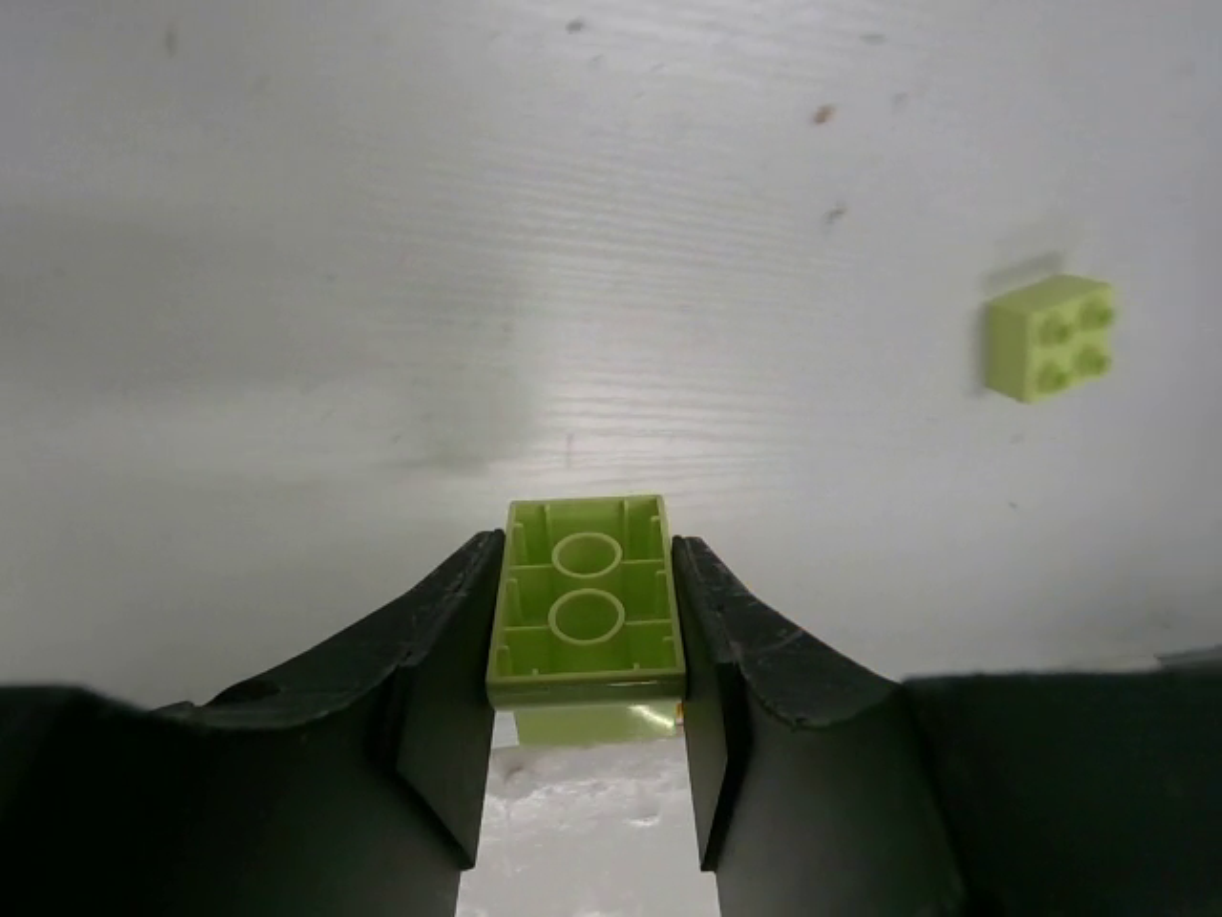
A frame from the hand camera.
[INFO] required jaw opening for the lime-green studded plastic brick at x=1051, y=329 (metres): 0.037
